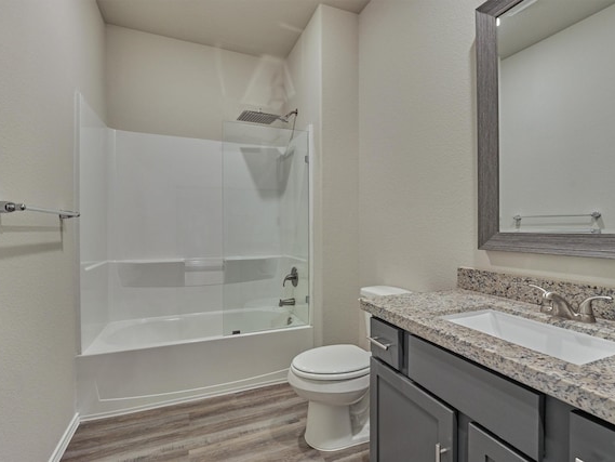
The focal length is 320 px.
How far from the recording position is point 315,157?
247cm

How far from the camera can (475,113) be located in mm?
1484

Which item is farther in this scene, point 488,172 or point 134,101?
point 134,101

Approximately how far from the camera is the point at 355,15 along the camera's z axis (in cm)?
246

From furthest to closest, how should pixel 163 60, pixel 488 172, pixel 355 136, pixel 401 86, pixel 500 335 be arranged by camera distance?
pixel 163 60
pixel 355 136
pixel 401 86
pixel 488 172
pixel 500 335

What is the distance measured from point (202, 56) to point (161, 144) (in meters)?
0.93

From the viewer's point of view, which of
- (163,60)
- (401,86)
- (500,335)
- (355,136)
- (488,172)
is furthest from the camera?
(163,60)

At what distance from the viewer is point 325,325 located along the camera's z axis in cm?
242

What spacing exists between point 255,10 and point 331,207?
1.61 meters

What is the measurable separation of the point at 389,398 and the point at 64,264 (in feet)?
6.02

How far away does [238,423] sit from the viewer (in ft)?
6.19

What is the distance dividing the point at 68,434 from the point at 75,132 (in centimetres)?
171

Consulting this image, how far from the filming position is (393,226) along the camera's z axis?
2.07 m

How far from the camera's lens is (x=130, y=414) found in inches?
78.6

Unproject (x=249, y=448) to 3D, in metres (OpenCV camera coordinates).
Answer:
(-0.30, 1.13, 1.67)

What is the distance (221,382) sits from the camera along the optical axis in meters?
2.22

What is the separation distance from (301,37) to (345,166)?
4.22 ft

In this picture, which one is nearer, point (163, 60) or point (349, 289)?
point (349, 289)

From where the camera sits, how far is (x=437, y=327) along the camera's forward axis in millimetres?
926

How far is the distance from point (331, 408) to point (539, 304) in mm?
1121

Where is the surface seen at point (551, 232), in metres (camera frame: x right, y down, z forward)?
(0.92, 0.00, 1.18)

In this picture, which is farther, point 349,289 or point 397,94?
point 349,289

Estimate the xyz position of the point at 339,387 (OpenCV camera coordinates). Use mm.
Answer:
(163, 784, 1588)
